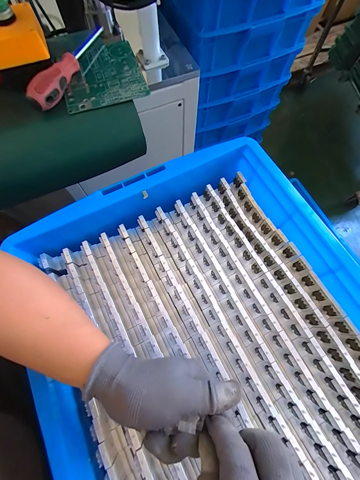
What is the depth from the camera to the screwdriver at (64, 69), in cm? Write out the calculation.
Edges: (101, 27), (34, 105)
Actual size across the line of sight ≈ 15.3 cm
Apparent size = √((101 - 34)² + (105 - 27)²) = 103 px
Focal length ≈ 220 px
Depth = focal length · actual size / apparent size = 220 · 15.3 / 103 = 32.7 cm
